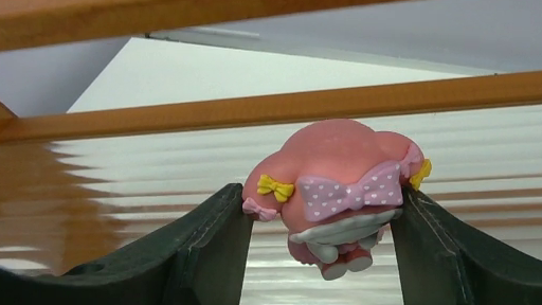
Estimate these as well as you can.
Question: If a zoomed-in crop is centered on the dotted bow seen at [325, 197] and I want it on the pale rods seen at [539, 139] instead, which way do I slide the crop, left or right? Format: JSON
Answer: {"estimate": "right"}

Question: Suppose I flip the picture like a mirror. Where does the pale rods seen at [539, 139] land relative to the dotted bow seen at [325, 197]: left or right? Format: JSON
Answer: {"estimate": "left"}

